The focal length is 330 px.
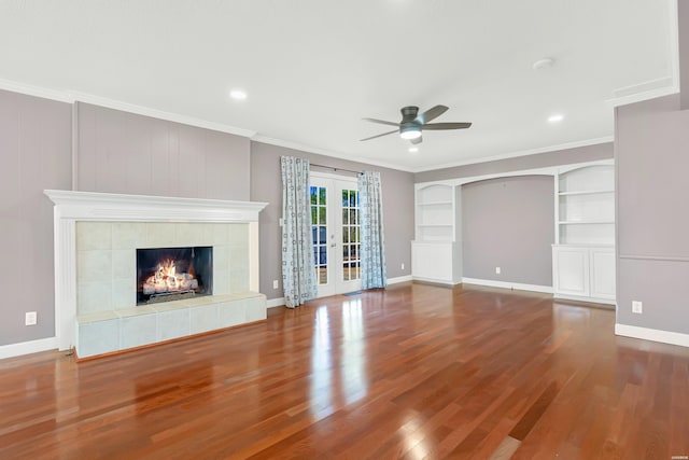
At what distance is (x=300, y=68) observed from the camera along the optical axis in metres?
2.99

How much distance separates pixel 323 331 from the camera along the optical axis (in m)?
4.00

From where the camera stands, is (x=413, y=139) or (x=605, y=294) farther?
(x=605, y=294)

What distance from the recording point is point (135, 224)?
3787 mm

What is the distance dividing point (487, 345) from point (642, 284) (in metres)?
1.86

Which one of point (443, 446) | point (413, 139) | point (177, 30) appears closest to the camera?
point (443, 446)

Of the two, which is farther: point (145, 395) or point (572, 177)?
point (572, 177)

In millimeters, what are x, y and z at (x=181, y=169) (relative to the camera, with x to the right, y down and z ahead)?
(-2060, -761, 4207)

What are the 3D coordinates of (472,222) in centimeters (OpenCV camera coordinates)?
(279, -16, 728)

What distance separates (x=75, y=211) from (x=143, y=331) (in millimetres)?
1391

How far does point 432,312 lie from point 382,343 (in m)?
1.51

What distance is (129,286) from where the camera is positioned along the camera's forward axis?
375cm

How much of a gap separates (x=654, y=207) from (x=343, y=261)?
443cm

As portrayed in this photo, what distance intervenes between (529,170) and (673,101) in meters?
2.78

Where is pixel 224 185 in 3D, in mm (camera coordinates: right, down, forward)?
(-1650, -607, 4578)

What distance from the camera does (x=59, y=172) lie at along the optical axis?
3.47 metres

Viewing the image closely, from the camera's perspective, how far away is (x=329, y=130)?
4.82 meters

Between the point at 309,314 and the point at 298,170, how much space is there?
2297 mm

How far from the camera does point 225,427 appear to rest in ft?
6.80

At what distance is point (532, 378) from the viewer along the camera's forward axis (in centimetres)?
271

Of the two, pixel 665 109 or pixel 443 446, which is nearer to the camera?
pixel 443 446

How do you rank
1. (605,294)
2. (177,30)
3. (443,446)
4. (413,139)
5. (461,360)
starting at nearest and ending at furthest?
(443,446), (177,30), (461,360), (413,139), (605,294)

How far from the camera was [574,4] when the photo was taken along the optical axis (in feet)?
7.04
